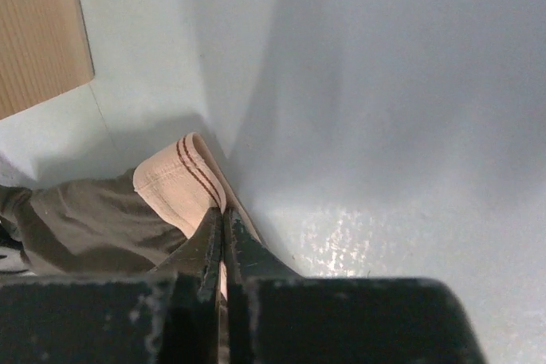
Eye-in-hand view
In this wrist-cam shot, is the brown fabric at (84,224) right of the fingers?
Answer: no
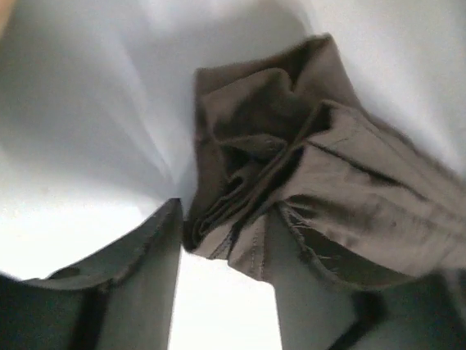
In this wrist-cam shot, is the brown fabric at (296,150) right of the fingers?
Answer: yes
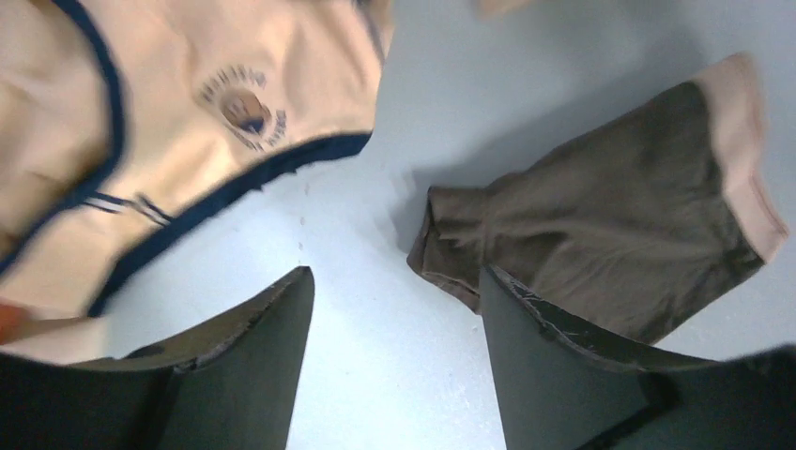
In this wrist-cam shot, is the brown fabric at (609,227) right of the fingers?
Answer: yes
